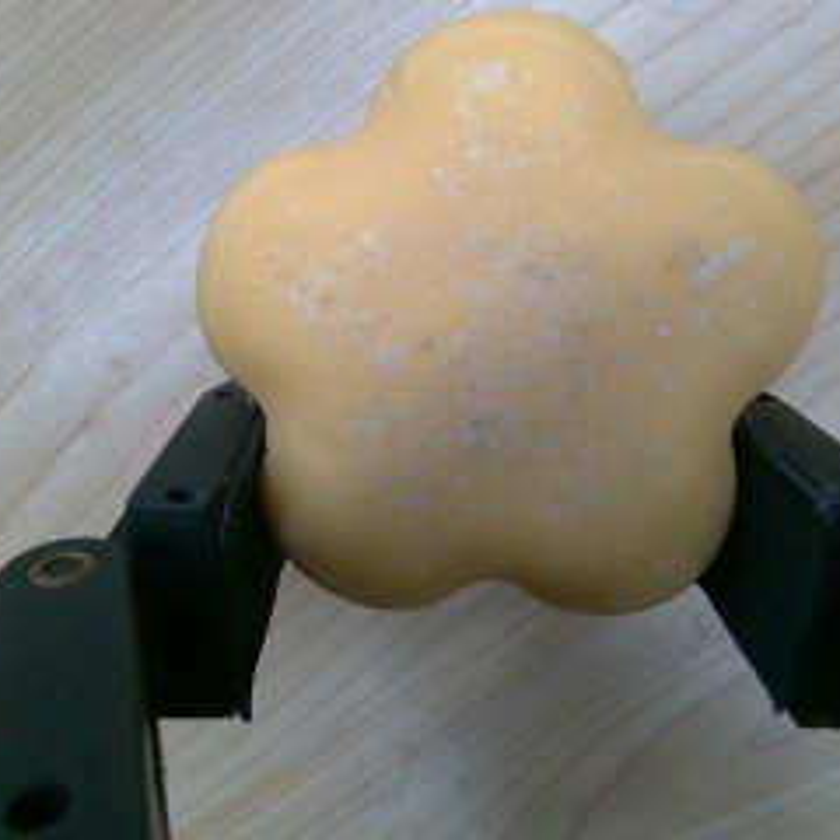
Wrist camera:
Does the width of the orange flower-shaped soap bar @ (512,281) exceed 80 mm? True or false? False.
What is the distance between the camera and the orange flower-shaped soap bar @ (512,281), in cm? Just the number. 6.1
